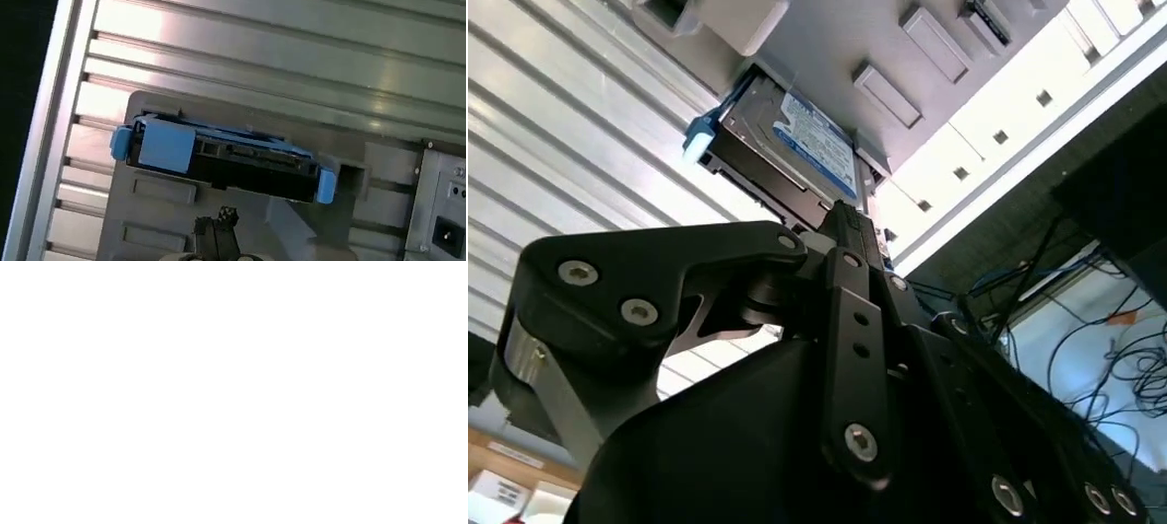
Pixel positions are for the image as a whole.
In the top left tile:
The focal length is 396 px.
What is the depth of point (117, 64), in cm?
36.4
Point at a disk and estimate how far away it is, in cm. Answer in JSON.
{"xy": [220, 158], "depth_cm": 20.6}
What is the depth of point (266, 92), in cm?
36.2
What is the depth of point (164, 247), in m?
0.340
